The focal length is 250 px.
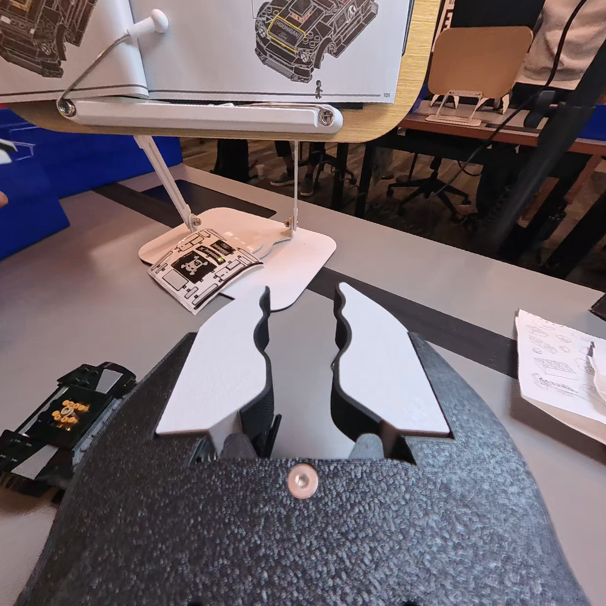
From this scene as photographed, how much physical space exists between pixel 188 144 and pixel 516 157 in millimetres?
3466

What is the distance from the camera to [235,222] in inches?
15.30

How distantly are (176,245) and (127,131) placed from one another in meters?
0.143

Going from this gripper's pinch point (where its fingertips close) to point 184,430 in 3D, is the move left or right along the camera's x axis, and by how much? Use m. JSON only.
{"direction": "left", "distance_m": 0.029}

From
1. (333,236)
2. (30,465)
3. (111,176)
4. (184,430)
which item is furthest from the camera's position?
(111,176)

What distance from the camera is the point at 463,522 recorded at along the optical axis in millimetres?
44

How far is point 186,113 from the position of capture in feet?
0.611

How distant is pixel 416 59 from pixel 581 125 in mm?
210

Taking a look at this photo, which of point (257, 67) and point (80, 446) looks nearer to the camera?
point (80, 446)

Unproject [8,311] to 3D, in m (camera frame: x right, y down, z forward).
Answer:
(-0.294, 0.008, 0.254)

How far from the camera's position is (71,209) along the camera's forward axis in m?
0.413

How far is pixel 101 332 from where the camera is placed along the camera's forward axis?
238 millimetres

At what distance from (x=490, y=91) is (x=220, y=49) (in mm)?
1494

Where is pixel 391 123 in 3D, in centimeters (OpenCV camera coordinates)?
(7.2, -14.4, 20.5)

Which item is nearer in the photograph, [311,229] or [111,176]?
[311,229]

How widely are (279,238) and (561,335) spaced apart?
0.322 meters

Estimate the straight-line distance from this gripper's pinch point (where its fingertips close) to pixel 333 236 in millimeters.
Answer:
253

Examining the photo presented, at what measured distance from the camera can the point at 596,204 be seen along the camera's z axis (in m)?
1.244

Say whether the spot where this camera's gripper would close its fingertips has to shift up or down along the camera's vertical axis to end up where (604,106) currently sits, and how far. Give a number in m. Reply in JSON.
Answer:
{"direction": "up", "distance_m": 0.685}

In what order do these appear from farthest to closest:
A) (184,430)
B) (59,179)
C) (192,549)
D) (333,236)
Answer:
(59,179)
(333,236)
(184,430)
(192,549)

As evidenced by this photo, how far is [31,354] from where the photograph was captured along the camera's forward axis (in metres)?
0.219

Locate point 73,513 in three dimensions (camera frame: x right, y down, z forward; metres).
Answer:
(-0.044, 0.040, 0.048)

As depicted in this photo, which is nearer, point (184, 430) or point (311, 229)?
point (184, 430)

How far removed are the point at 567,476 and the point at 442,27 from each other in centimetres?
282.1

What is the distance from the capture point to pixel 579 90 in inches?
9.64

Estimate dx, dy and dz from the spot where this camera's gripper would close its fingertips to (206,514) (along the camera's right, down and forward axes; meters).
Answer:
(-0.017, 0.046, -0.099)

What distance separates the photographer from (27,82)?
17.9 cm
